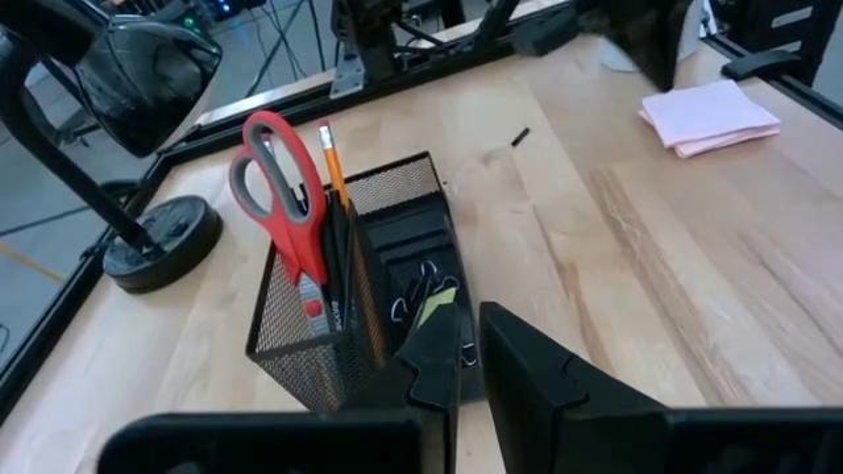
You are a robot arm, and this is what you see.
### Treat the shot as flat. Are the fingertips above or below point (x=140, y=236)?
Below.

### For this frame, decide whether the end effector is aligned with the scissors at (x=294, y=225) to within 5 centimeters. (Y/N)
N.

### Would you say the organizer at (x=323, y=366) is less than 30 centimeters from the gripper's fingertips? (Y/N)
Y.

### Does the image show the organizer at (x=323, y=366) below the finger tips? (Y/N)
Y.

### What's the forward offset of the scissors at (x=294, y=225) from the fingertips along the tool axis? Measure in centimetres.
12.6

